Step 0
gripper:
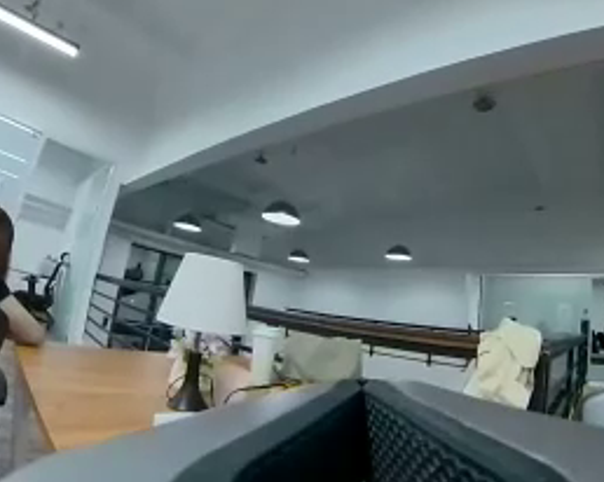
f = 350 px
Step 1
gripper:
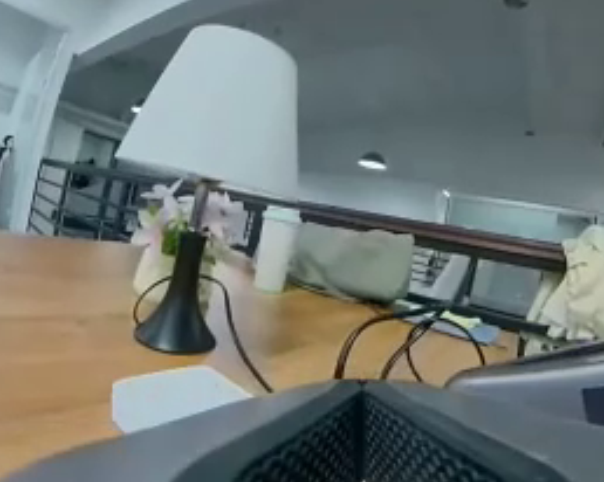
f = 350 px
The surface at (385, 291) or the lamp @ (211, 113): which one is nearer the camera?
lamp @ (211, 113)
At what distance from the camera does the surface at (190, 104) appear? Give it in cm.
33
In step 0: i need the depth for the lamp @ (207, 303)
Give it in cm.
78
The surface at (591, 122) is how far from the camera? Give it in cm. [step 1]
382
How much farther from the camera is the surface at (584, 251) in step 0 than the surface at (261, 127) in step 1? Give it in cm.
412
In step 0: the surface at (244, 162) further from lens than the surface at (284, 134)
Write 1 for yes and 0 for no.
1
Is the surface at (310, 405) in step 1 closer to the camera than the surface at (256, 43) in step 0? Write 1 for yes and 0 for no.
1
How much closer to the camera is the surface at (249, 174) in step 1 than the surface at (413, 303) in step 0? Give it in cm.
576
